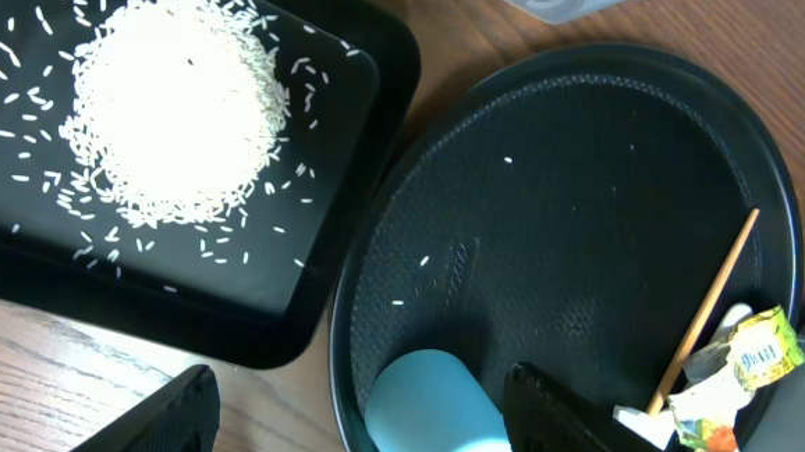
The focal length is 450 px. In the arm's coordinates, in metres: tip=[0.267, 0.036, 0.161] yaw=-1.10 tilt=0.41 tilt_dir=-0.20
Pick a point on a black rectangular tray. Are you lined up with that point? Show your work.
Black rectangular tray: pixel (240, 315)
Going straight down, the gripper lands at: (283, 247)
Error right in the picture ≈ -0.025 m
Error up in the picture ≈ -0.038 m
Picture right, in the arm's axes = (cos(yaw), sin(yaw)) = (cos(-1.10), sin(-1.10)) = (0.454, -0.891)
Picture up, in the arm's axes = (-sin(yaw), cos(yaw)) = (0.891, 0.454)
Move = error right · picture right + error up · picture up = -0.025 · (0.454, -0.891) + (-0.038) · (0.891, 0.454) = (-0.045, 0.005) m
Goal = tip + move = (0.267, 0.036) + (-0.045, 0.005) = (0.222, 0.041) m
Length of the move = √((-0.045)² + 0.005²) = 0.045 m
Lined up (within 0.02 m)? 0.045 ≥ 0.02, so no
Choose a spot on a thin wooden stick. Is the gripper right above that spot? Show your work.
Thin wooden stick: pixel (708, 305)
Going straight down, the gripper lands at: (283, 247)
Error right in the picture ≈ 0.314 m
Error up in the picture ≈ -0.054 m
Picture right, in the arm's axes = (cos(yaw), sin(yaw)) = (cos(-1.10), sin(-1.10)) = (0.454, -0.891)
Picture up, in the arm's axes = (-sin(yaw), cos(yaw)) = (0.891, 0.454)
Move = error right · picture right + error up · picture up = 0.314 · (0.454, -0.891) + (-0.054) · (0.891, 0.454) = (0.094, -0.304) m
Goal = tip + move = (0.267, 0.036) + (0.094, -0.304) = (0.361, -0.268) m
Length of the move = √(0.094² + (-0.304)²) = 0.318 m
Lined up (within 0.02 m)? 0.318 ≥ 0.02, so no
